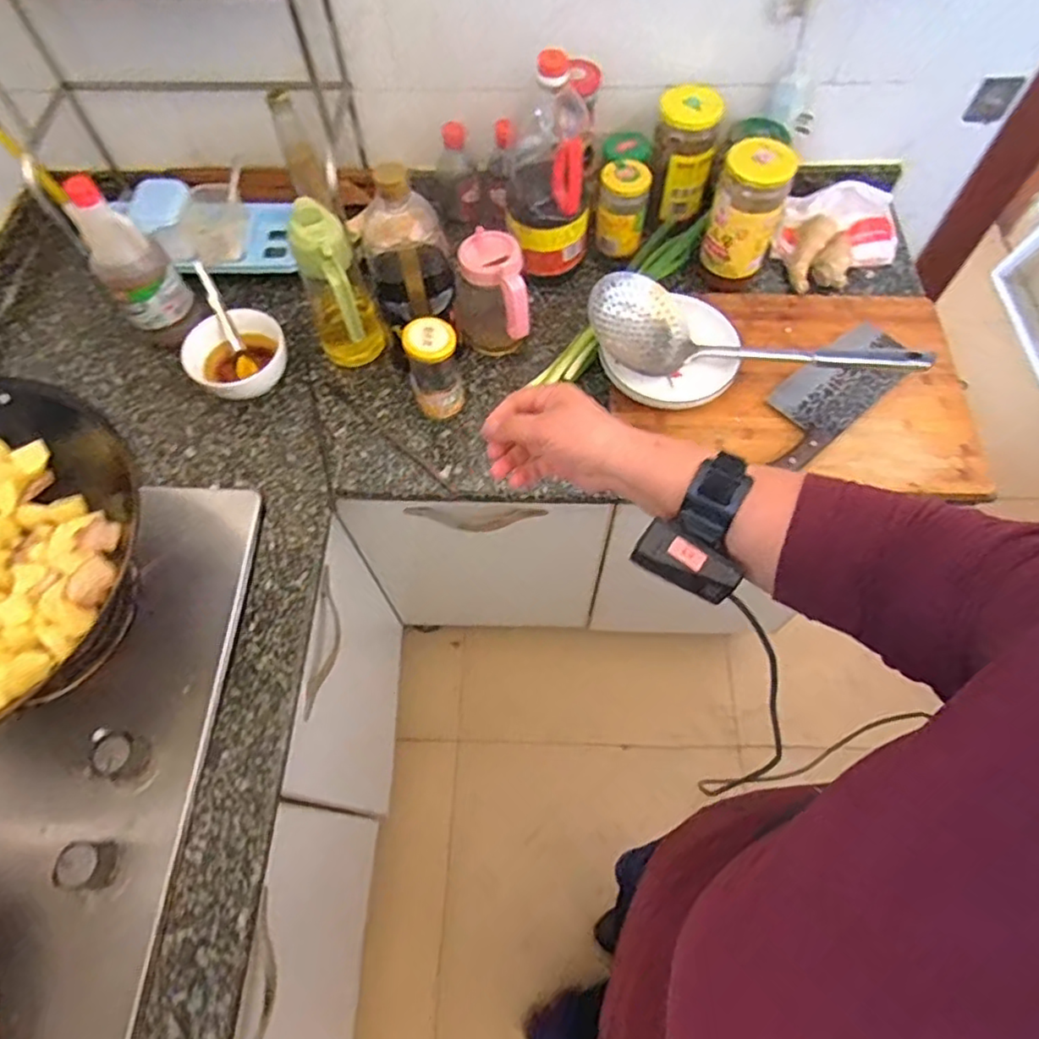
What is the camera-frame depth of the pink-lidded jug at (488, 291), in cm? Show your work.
Edge pixels: (489, 229), (493, 357)
Real size across the line of sight ≈ 15.7 cm
Size in pixels = sqrt((493 - 489)^2 + (357 - 229)^2) = 128 px
Focal length ≈ 630 px
Depth = focal length * real size / size in pixels = 630 * 15.7 / 128 = 77.3 cm
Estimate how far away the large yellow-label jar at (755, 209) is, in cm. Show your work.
Edge pixels: (768, 138), (724, 281)
Real size across the line of sight ≈ 19.5 cm
Size in pixels = sqrt((768 - 724)^2 + (281 - 138)^2) = 150 px
Depth = focal length * real size / size in pixels = 630 * 19.5 / 150 = 81.9 cm
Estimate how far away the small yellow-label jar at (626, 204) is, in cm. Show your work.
Edge pixels: (628, 159), (618, 262)
Real size across the line of sight ≈ 14.2 cm
Size in pixels = sqrt((628 - 618)^2 + (262 - 159)^2) = 103 px
Depth = focal length * real size / size in pixels = 630 * 14.2 / 103 = 86.9 cm
